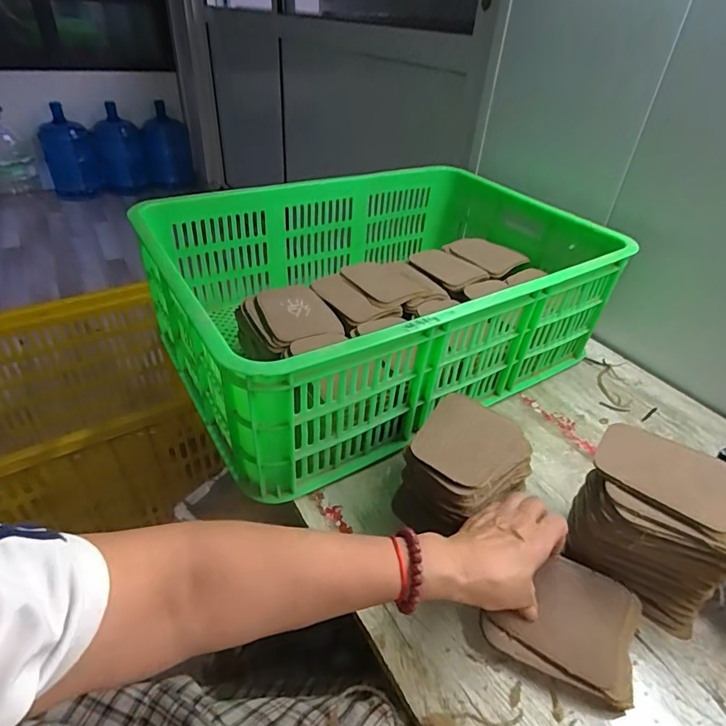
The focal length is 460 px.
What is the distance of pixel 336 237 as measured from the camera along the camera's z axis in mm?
884

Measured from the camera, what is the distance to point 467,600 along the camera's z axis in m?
0.342

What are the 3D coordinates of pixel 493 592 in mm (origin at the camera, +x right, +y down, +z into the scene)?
(97, 170, 343)

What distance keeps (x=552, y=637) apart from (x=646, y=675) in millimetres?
90

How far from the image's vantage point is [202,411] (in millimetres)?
601

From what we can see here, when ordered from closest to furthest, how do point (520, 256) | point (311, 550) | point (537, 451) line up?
point (311, 550), point (537, 451), point (520, 256)

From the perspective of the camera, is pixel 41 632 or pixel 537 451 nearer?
pixel 41 632

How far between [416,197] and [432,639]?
0.779 m

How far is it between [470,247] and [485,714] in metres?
0.717

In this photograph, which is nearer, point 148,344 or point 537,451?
point 537,451

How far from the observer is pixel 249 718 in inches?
14.88

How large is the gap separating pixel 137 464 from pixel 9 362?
1.541 feet

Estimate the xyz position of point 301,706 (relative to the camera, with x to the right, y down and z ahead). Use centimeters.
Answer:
(-5.1, 28.5, 38.4)

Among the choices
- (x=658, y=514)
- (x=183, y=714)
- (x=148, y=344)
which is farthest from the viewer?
(x=148, y=344)

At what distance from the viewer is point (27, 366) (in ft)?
3.889

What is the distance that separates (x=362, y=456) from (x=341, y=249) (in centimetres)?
48.3

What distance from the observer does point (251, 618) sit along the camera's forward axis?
0.292 meters

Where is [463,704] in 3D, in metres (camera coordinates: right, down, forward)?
(0.082, 0.276, 0.375)

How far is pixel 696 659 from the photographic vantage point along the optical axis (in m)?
0.417

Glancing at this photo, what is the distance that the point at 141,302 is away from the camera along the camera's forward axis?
126.6cm

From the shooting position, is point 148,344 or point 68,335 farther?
point 148,344

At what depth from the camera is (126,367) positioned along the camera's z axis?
4.363ft

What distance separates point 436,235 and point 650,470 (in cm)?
68.7
